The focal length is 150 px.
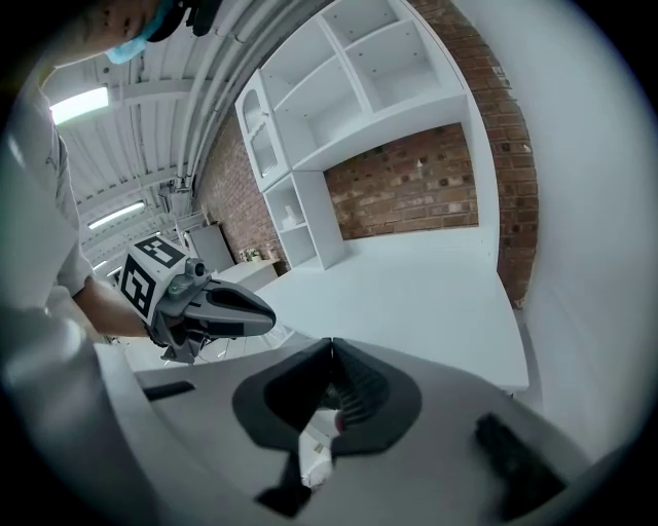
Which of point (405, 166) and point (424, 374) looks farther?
point (405, 166)

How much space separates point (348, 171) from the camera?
2.744 ft

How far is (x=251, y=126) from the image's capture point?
690mm

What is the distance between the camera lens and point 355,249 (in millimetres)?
933

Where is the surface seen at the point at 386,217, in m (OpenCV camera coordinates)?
(0.317, -0.238, 0.828)

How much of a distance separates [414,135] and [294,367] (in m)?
0.905

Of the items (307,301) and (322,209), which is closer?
(307,301)

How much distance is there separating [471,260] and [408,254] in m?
0.275

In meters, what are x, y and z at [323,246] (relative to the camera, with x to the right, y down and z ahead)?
(-0.033, -0.072, 0.817)

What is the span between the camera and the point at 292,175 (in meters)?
0.674

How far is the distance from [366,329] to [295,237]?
789 mm

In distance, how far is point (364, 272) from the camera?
0.661m

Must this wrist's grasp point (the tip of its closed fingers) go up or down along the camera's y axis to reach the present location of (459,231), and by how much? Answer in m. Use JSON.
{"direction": "up", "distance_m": 0.173}

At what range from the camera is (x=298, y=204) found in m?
0.989

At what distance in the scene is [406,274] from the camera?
53.6 centimetres

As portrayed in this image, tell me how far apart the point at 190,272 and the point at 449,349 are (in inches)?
17.53

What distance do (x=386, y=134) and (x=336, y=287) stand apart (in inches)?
25.39

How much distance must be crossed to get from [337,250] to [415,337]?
66.4cm

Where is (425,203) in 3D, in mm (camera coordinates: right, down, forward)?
(472, -276, 674)

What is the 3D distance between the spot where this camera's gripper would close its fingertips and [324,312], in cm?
40.4

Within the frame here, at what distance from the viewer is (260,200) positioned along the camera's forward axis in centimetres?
146.8

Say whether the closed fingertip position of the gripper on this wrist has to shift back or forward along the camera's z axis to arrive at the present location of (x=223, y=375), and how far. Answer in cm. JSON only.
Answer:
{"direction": "back", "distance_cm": 5.5}

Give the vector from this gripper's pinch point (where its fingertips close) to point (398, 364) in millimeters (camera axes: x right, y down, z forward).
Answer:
(41, -1, -41)

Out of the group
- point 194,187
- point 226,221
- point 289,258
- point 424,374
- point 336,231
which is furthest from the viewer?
point 194,187

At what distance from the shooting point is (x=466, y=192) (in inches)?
21.07

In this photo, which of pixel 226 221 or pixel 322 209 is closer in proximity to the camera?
pixel 322 209

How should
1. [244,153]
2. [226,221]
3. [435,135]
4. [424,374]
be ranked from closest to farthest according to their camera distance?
1. [424,374]
2. [435,135]
3. [244,153]
4. [226,221]
